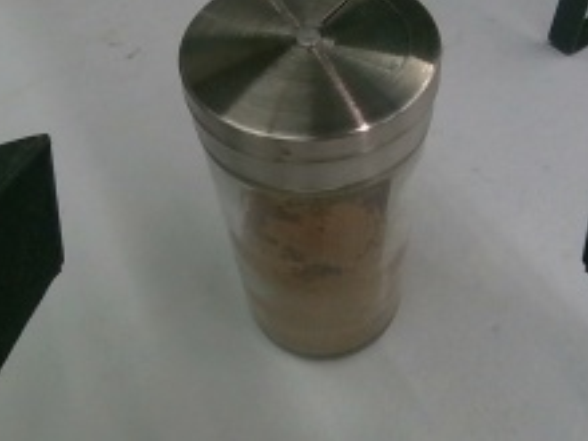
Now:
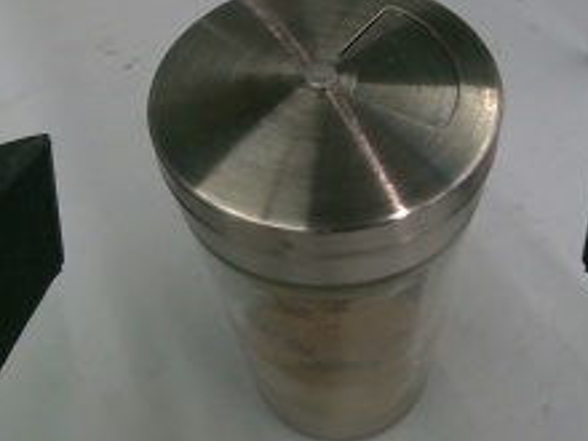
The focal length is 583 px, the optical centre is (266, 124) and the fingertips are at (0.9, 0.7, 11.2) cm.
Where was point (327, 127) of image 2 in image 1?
[312, 72]
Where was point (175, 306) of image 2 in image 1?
[179, 261]
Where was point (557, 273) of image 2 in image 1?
[506, 224]
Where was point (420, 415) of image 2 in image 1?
[392, 337]
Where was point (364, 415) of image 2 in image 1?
[345, 328]
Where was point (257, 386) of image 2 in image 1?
[253, 311]
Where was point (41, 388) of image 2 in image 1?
[65, 326]
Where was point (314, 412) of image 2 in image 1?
[303, 324]
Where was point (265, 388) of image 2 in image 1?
[261, 310]
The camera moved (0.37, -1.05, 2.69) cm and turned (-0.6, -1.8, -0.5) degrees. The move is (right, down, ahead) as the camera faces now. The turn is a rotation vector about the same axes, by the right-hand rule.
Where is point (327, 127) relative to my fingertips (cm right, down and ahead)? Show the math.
Match in image 1: (312, 72)
Lens distortion: small
With the camera's turn undone = (312, 72) rotated by (0.6, 1.8, 0.5) degrees = (331, 66)
Shift in y = 66 - 127 = -61 px
Pixels from centre = 66 - 124 = -58 px
Depth = (focal length × move down - pixels from centre × move ahead) / shift = (583 × (-1.05) - (-58) × 2.69) / (-61) = (-612.15 - (-156.02)) / (-61) = -456.13 / (-61) = 7.5 cm
Right of the camera = (x - centre x) × depth / focal length = (327 - 266) × 7.5 / 583 = 0.8 cm
Down from the camera = (y - centre y) × depth / focal length = (127 - 124) × 7.5 / 583 = 0.0 cm
From the fingertips = (right, down, depth) - fingertips = (0.8, 0.0, 7.5) - (0.9, 0.7, 11.2) = (-0.1, -0.7, -3.7) cm
Between the fingers? maybe
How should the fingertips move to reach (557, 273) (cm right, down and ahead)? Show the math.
Match in image 1: (506, 224)
Lens distortion: small
With the camera's turn undone = (506, 224) rotated by (0.6, 1.8, 0.5) degrees = (526, 221)
Shift in y = 221 - 273 = -52 px
Pixels from centre = 221 - 124 = 97 px
Depth = (focal length × move down - pixels from centre × move ahead) / shift = (583 × (-1.05) - 97 × 2.69) / (-52) = (-612.15 - 260.93) / (-52) = -873.08 / (-52) = 16.8 cm
Right of the camera = (x - centre x) × depth / focal length = (557 - 266) × 16.8 / 583 = 8.4 cm
Down from the camera = (y - centre y) × depth / focal length = (273 - 124) × 16.8 / 583 = 4.3 cm
From the fingertips = (right, down, depth) - fingertips = (8.4, 4.3, 16.8) - (0.9, 0.7, 11.2) = (7.5, 3.6, 5.6) cm
Between the fingers? no
